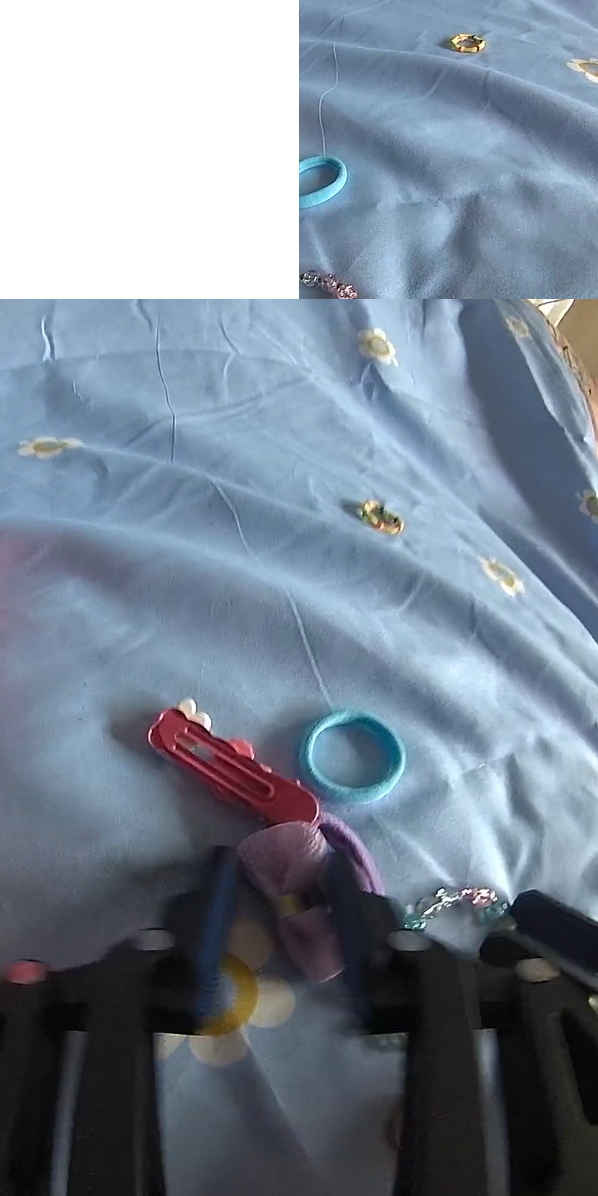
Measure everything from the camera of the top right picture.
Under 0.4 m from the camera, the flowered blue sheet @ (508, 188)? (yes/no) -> Yes.
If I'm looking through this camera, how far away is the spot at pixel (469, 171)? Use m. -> 0.166 m.
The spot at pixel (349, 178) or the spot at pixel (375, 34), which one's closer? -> The spot at pixel (349, 178).
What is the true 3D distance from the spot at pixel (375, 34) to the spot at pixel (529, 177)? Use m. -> 0.234 m.
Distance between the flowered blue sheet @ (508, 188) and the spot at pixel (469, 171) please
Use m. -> 0.021 m.
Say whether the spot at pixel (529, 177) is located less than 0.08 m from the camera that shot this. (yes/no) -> No.
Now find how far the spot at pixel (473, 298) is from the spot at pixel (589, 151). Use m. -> 0.102 m.
